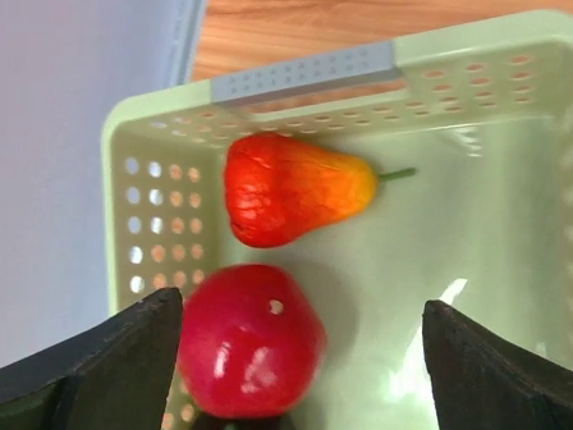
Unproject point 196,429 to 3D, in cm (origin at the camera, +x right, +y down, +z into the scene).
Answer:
(-4.7, 11.0, 25.2)

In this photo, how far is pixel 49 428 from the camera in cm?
7.3

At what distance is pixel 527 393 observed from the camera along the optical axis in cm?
7.7

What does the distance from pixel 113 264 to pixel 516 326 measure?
0.20 m

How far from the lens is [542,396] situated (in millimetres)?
75

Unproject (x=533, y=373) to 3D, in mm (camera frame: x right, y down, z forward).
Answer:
(44, 28, 86)

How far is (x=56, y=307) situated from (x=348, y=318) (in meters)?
0.21

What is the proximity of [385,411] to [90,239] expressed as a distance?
0.784ft

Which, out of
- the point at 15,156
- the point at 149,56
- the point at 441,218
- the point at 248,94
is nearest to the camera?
the point at 248,94

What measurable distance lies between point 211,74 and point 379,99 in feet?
0.46

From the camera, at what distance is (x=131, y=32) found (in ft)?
1.14

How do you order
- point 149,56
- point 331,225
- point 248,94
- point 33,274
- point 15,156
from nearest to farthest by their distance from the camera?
point 248,94 < point 331,225 < point 15,156 < point 33,274 < point 149,56

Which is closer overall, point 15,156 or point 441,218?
point 441,218

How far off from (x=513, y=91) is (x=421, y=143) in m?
0.06

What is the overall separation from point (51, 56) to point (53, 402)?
281 mm

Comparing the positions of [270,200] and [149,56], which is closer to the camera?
[270,200]

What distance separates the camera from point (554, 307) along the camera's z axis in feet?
0.74

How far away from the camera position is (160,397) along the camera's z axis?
0.13 metres

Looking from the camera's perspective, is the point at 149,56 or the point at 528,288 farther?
the point at 149,56

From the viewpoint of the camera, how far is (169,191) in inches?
10.93

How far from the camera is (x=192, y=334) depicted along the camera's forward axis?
9.05 inches

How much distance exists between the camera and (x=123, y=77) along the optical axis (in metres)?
0.35

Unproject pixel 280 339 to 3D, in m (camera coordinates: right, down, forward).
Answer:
(-0.003, 0.057, 0.225)
